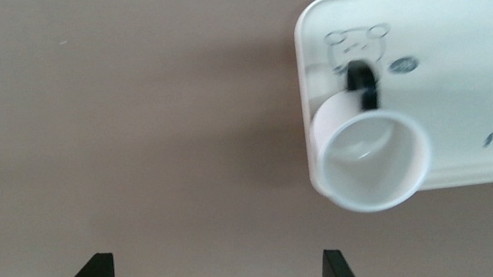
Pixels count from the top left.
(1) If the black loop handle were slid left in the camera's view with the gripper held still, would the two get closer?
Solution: Yes.
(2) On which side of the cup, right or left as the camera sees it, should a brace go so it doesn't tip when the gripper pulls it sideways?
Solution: Left.
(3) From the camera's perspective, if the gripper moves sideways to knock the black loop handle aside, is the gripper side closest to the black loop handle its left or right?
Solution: Right.
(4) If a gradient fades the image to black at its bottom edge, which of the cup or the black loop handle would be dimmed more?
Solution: The cup.
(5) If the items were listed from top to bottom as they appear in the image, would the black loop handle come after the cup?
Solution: No.
